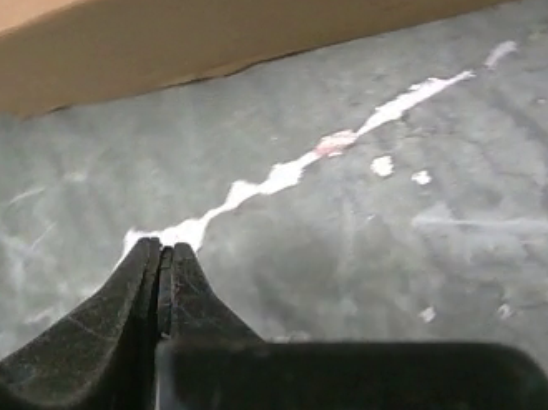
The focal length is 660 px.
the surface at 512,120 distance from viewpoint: 5 inches
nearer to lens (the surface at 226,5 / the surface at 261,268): The surface at 226,5
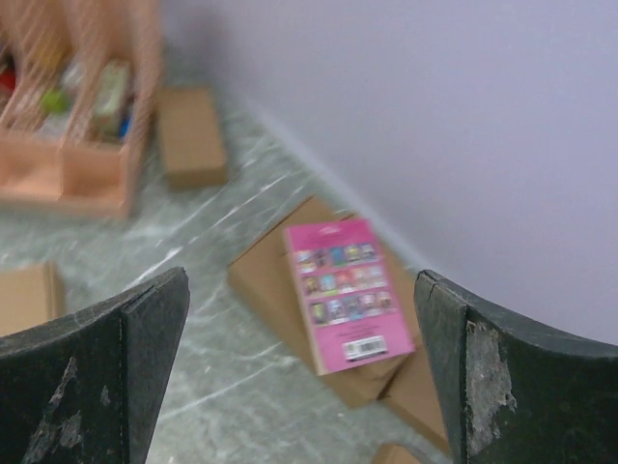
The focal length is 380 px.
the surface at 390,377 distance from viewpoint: 21 inches
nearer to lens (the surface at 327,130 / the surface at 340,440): The surface at 340,440
